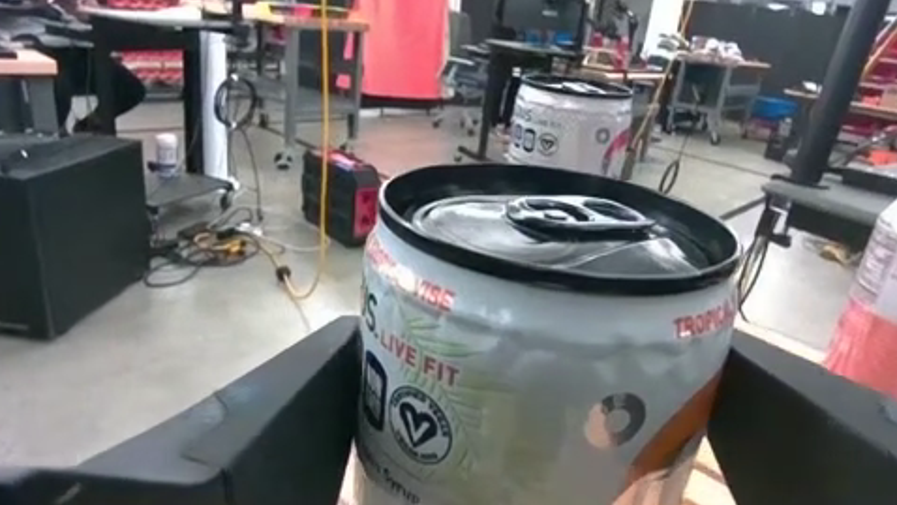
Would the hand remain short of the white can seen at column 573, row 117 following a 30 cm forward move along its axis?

no

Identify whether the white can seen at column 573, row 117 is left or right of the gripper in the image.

right

